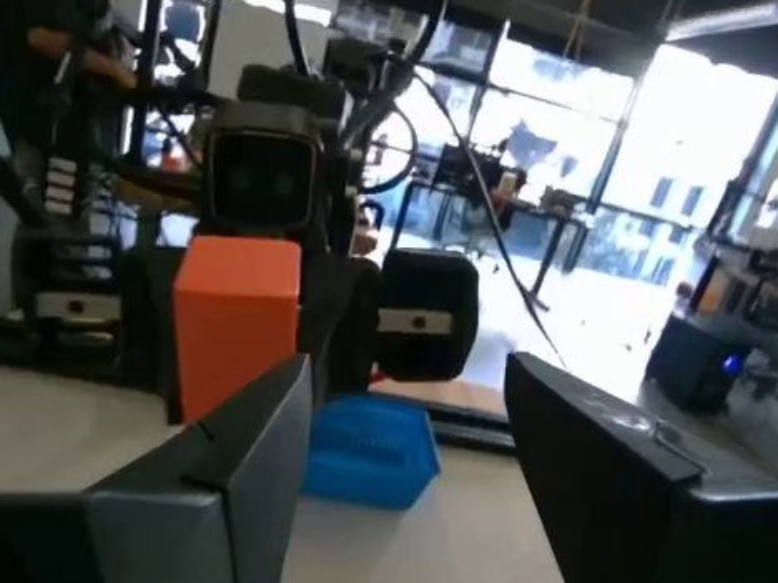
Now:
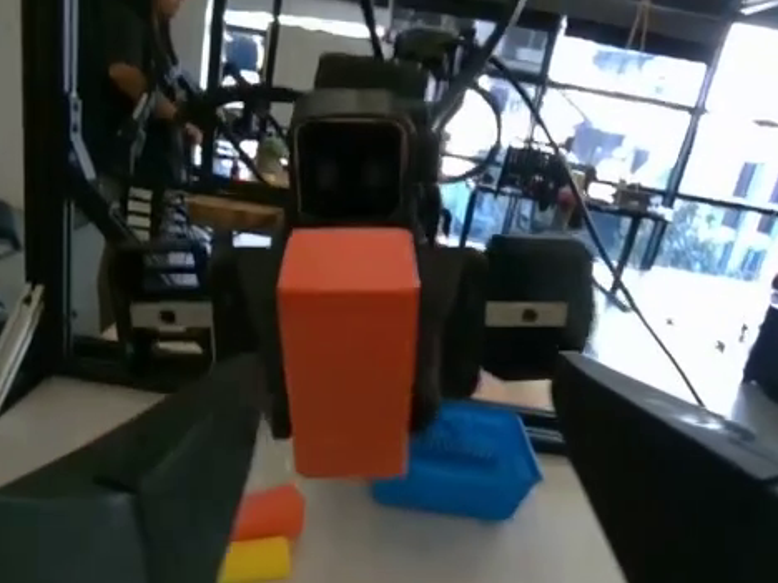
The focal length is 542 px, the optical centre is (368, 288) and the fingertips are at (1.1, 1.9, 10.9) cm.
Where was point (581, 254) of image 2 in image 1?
[469, 270]
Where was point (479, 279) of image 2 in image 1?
[373, 287]
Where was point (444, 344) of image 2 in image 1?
[334, 346]
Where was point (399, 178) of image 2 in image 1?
[309, 191]
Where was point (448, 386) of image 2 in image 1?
[339, 384]
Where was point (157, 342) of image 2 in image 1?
[64, 332]
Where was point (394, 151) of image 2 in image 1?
[305, 166]
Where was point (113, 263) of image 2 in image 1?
[22, 251]
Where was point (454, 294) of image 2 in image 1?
[347, 301]
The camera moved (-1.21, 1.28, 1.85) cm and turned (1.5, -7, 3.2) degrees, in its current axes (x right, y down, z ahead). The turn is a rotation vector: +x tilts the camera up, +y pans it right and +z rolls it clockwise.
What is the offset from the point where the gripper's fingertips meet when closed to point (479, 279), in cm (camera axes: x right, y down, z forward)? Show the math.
Match in image 1: (373, 287)
Lens distortion: small
With the camera's turn undone = (373, 287) rotated by (-1.5, 7, -3.2) degrees = (440, 299)
Shift in x = 440 − 479 = -39 px
Pixels from centre = 440 − 368 = 72 px
Depth = (focal length × move right − pixels from centre × move ahead) / shift = (542 × (-1.21) − 72 × 1.85) / (-39) = (-655.82 − 133.2) / (-39) = -789.02 / (-39) = 20.2 cm
Right of the camera = (x − centre x) × depth / focal length = (479 − 368) × 20.2 / 542 = 4.1 cm
Down from the camera = (y − centre y) × depth / focal length = (279 − 288) × 20.2 / 542 = -0.3 cm
Offset = (right, down, depth) − fingertips = (4.1, -0.3, 20.2) − (1.1, 1.9, 10.9) = (3.0, -2.2, 9.3) cm
If I closed now, would that point be between the fingertips? no
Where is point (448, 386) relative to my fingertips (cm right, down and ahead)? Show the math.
Match in image 1: (339, 384)
Lens distortion: small
With the camera's turn undone = (339, 384) rotated by (-1.5, 7, -3.2) degrees = (411, 399)
Shift in x = 411 − 448 = -37 px
Pixels from centre = 411 − 368 = 43 px
Depth = (focal length × move right − pixels from centre × move ahead) / shift = (542 × (-1.21) − 43 × 1.85) / (-37) = (-655.82 − 79.55) / (-37) = -735.37 / (-37) = 19.9 cm
Right of the camera = (x − centre x) × depth / focal length = (448 − 368) × 19.9 / 542 = 2.9 cm
Down from the camera = (y − centre y) × depth / focal length = (386 − 288) × 19.9 / 542 = 3.6 cm
Offset = (right, down, depth) − fingertips = (2.9, 3.6, 19.9) − (1.1, 1.9, 10.9) = (1.8, 1.7, 9.0) cm
If I closed now, would that point be between the fingertips? no
